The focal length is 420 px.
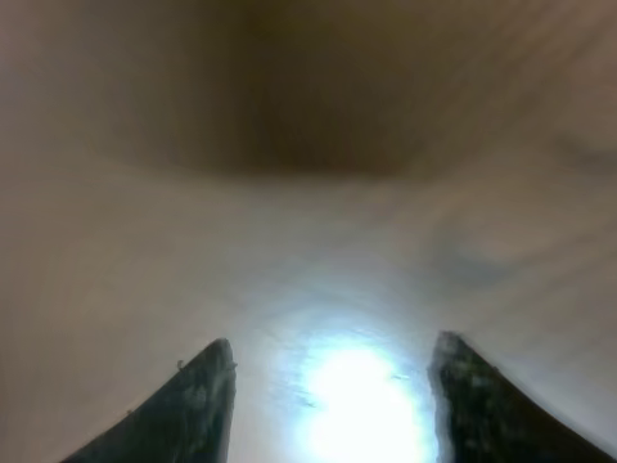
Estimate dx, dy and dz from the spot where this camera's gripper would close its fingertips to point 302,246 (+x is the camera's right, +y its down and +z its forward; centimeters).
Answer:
(-0.6, -2.8, 9.8)

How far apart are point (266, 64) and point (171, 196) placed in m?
0.07

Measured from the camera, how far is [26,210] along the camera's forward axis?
7.83 inches

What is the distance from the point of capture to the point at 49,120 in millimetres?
194

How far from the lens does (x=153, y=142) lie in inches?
7.56

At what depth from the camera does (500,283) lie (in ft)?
0.62

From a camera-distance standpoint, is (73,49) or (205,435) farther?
(73,49)

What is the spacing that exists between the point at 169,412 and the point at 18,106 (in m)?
0.19

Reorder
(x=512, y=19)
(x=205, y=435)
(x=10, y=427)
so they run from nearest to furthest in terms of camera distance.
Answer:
(x=205, y=435), (x=512, y=19), (x=10, y=427)

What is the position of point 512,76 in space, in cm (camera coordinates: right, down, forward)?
(9.0, -6.8, 17.9)

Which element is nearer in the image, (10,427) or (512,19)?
(512,19)

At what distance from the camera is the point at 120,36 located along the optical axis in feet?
0.62

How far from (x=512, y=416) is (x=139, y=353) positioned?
0.595 ft

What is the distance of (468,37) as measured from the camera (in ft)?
0.59

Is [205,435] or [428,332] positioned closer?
[205,435]

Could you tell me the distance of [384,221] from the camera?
0.19 metres

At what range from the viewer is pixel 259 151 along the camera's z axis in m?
0.19

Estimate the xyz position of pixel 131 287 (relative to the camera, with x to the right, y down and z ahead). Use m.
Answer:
(-0.083, 0.026, 0.200)

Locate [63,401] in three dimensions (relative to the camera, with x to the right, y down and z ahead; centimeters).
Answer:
(-12.0, 8.3, 20.8)

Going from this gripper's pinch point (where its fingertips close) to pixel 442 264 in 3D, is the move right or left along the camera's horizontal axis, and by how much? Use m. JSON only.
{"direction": "right", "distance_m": 0.058}

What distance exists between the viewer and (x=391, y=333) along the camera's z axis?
0.637 feet

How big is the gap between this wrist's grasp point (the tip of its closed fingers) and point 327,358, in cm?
10.6

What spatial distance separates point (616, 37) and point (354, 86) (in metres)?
0.12

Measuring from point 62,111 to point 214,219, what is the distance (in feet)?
0.28

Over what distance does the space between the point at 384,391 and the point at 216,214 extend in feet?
0.38

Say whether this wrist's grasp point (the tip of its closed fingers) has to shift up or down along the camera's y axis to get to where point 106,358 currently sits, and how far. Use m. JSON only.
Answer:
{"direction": "down", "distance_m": 0.027}

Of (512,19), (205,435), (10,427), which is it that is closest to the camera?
(205,435)
